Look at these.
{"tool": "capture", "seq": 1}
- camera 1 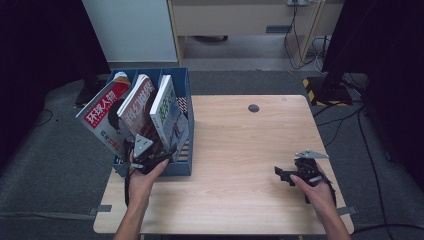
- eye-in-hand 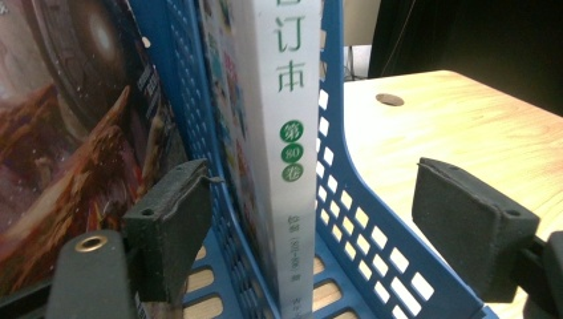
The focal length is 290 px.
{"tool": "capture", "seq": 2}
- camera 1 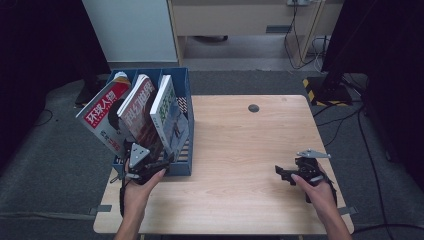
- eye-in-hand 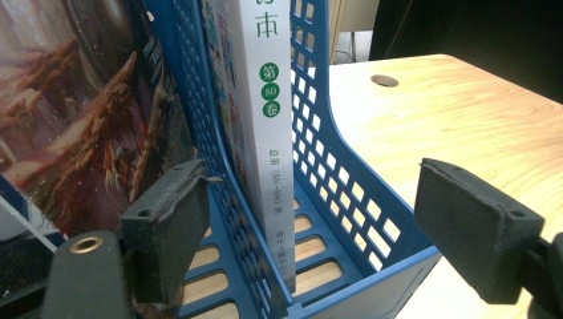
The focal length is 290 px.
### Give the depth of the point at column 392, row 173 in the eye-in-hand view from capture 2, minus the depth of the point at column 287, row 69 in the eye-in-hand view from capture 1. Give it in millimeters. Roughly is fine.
247

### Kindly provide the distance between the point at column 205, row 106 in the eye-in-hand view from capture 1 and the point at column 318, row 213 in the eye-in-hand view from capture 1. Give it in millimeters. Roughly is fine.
136

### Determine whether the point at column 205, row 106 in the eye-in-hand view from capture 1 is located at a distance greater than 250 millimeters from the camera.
no

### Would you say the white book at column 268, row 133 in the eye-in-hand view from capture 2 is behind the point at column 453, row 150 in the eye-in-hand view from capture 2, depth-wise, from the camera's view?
no

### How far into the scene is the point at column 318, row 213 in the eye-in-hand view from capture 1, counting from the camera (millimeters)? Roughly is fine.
241

